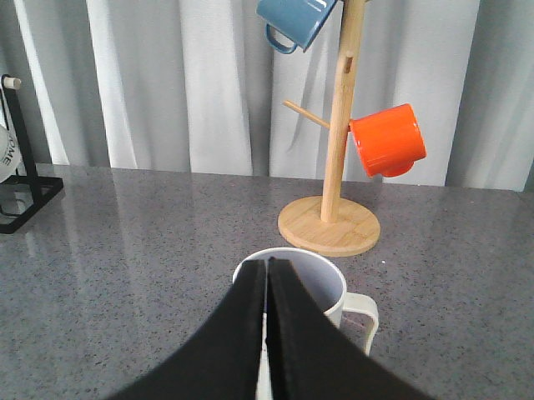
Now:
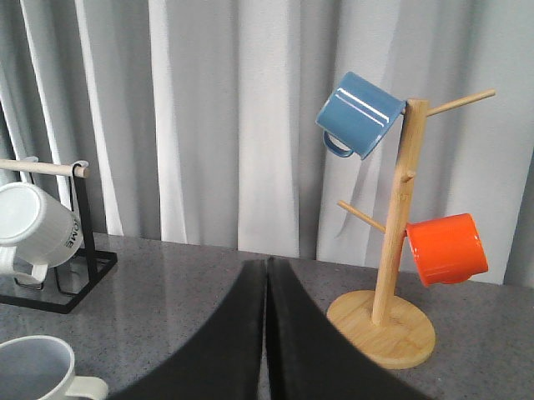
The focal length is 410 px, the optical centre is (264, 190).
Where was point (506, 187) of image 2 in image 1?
[445, 87]
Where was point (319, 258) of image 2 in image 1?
[272, 174]
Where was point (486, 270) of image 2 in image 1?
[424, 155]
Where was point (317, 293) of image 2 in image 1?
[270, 203]
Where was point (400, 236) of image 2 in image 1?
[343, 130]
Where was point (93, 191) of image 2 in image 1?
[32, 119]
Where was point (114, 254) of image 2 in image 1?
[60, 179]
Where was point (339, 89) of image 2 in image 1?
out of view
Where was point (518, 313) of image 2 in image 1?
[457, 208]
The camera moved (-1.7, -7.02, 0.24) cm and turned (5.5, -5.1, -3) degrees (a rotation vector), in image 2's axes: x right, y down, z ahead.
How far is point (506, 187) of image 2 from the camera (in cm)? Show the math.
Same point in image 1: (445, 87)
Lens distortion: small
Corrected for the turn = (445, 87) rotated by (-5.5, 5.1, 3) degrees = (491, 135)
Parallax in y = 135 − 187 = -52 px
Pixels from centre = 135 − 190 = -55 px
Depth = (focal length × move down − pixels from centre × move ahead) ÷ parallax = (410 × (-7.02) − (-55) × 0.24) ÷ (-52) = (-2878.2 − (-13.2)) ÷ (-52) = -2865 ÷ (-52) = 55.1 cm
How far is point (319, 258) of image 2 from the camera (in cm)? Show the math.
Same point in image 1: (272, 174)
Lens distortion: small
Corrected for the turn = (272, 174) rotated by (-5.5, 5.1, 3) degrees = (309, 215)
Parallax in y = 215 − 258 = -43 px
Pixels from centre = 215 − 190 = 25 px
Depth = (focal length × move down − pixels from centre × move ahead) ÷ parallax = (410 × (-7.02) − 25 × 0.24) ÷ (-43) = (-2878.2 − 6) ÷ (-43) = -2884.2 ÷ (-43) = 67.1 cm
